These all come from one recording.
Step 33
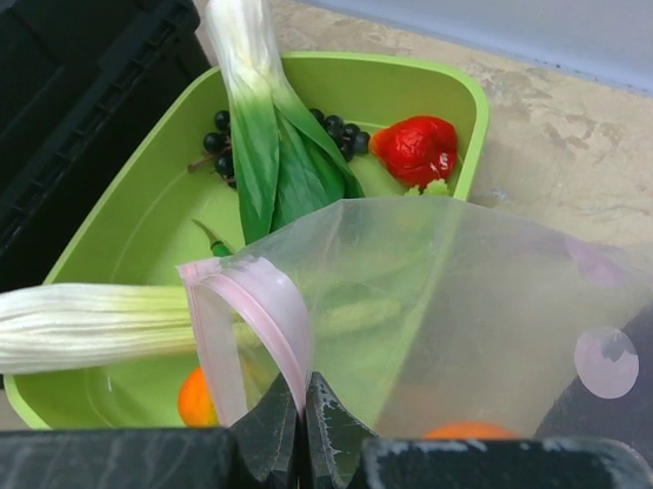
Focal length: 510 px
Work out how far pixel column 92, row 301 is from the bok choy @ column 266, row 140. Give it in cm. 16.9
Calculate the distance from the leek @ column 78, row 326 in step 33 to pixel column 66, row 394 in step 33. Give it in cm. 7.2
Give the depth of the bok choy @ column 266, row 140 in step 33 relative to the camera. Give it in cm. 38.1
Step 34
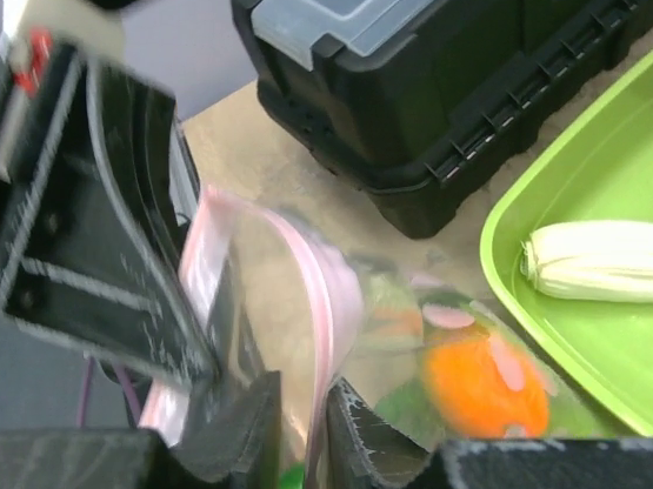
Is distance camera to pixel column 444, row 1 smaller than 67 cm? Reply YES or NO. YES.
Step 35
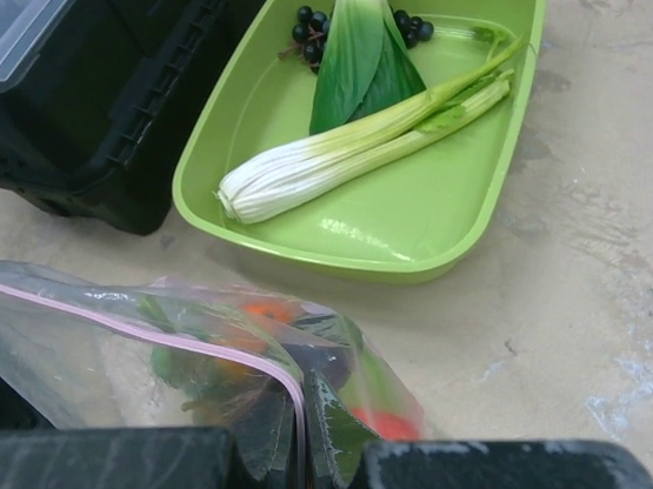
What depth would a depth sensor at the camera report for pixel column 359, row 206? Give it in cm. 48.5
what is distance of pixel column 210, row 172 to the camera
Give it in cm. 48.9
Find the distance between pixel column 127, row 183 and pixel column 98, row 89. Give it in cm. 8.3
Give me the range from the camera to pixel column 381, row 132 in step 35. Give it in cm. 48.3
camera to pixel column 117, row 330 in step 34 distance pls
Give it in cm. 18.0
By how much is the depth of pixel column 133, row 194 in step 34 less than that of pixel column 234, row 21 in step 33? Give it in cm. 23.0
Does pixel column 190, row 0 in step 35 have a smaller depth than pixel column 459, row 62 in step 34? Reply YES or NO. NO.
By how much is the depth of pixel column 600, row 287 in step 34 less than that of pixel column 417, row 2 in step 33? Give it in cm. 17.5
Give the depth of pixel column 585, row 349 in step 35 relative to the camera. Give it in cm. 38.3
